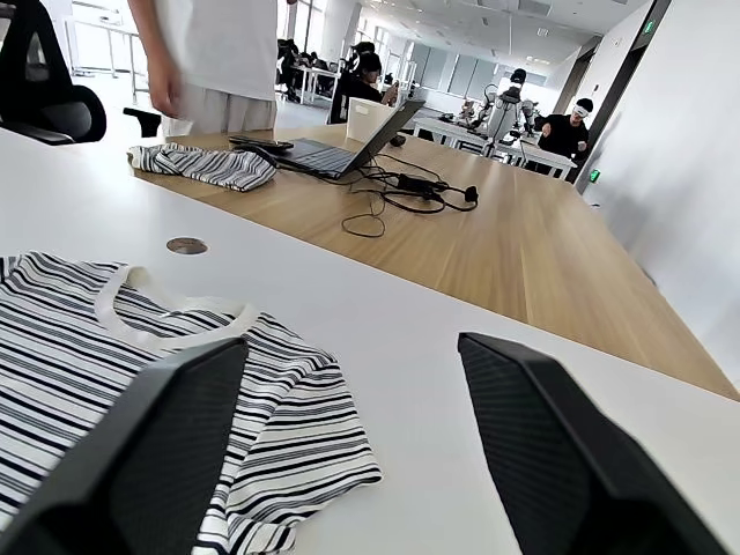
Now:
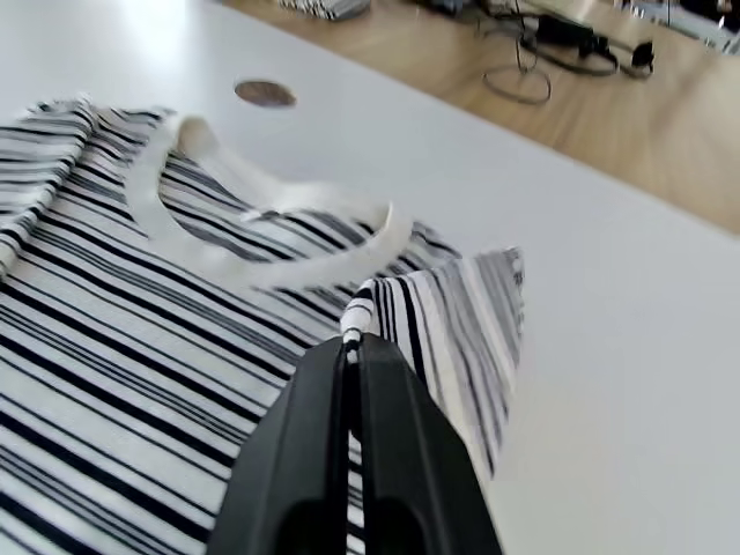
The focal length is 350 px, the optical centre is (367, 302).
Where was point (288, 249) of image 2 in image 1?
[185, 330]
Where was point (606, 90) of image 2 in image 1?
[433, 222]
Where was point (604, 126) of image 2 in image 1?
[422, 246]
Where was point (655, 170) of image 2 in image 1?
[449, 271]
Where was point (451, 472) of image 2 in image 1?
on the gripper
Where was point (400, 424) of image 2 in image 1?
on the gripper
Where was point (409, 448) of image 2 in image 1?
on the gripper
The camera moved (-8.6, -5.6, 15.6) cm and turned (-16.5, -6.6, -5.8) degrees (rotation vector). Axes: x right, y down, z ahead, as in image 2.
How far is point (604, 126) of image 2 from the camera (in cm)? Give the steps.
In image 1: (422, 246)
Lens distortion: small
With the camera's turn undone = (422, 246) rotated by (16.5, 6.6, 5.8) degrees = (483, 140)
Shift in x = 483 - 604 = -121 px
Pixels from centre = 483 - 367 = 116 px
Depth = (focal length · move right - pixels from centre · move ahead) / shift = (350 · (-8.6) - 116 · 15.6) / (-121) = (-3010 - 1809.6) / (-121) = -4819.6 / (-121) = 39.8 cm
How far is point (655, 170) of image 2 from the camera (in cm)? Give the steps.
In image 1: (449, 271)
Lens distortion: small
With the camera's turn undone = (449, 271) rotated by (16.5, 6.6, 5.8) degrees = (509, 172)
Shift in x = 509 - 655 = -146 px
Pixels from centre = 509 - 367 = 142 px
Depth = (focal length · move right - pixels from centre · move ahead) / shift = (350 · (-8.6) - 142 · 15.6) / (-146) = (-3010 - 2215.2) / (-146) = -5225.2 / (-146) = 35.8 cm
